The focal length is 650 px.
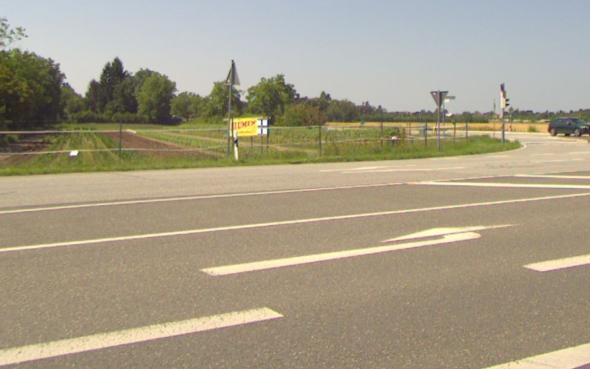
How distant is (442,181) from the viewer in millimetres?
13044

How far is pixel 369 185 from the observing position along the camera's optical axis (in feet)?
40.2

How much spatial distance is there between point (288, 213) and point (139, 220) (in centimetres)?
207

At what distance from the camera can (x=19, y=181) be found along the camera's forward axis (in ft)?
40.3

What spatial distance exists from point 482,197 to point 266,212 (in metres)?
4.02

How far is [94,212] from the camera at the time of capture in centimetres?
847

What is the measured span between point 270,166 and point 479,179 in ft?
19.0

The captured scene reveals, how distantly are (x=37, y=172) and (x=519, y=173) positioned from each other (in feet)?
35.8

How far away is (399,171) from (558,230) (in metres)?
6.93

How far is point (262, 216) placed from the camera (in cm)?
865

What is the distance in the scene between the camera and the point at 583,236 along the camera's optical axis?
805 centimetres

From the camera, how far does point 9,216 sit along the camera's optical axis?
7853 mm

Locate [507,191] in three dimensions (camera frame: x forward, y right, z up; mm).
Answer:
(11764, 3678, -95)

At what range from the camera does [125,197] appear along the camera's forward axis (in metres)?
9.72

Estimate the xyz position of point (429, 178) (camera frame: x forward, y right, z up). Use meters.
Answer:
(13.53, 2.70, 0.14)

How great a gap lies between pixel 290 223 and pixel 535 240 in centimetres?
282

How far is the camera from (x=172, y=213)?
28.2 ft

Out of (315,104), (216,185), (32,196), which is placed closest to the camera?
(32,196)

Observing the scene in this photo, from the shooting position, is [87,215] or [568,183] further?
[568,183]

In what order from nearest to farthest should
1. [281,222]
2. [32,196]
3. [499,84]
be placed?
[281,222]
[32,196]
[499,84]

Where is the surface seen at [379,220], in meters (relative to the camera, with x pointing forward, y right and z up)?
(8.61, 1.07, -0.44)

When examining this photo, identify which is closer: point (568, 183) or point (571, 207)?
point (571, 207)

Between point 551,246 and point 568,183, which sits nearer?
point 551,246
